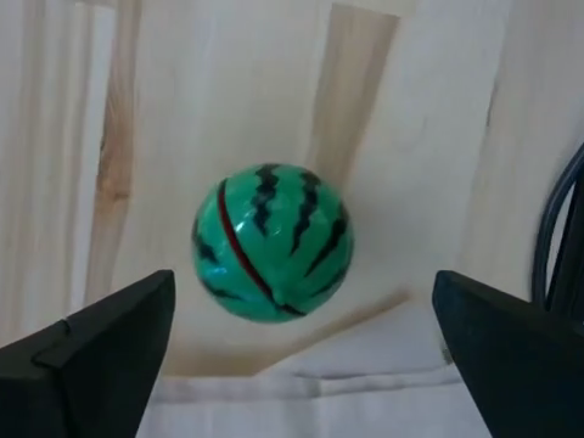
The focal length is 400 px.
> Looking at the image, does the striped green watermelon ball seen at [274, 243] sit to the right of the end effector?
Nope
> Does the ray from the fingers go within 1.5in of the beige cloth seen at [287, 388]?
Nope
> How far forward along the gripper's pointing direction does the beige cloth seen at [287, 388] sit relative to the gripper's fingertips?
6.3cm more.
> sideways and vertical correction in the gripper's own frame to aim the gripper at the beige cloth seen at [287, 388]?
Go 0.6cm to the left and 9.3cm down.
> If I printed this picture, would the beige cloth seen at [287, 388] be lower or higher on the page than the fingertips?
The beige cloth seen at [287, 388] is lower in the picture.
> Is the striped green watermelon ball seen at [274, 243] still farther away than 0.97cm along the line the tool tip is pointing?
Yep
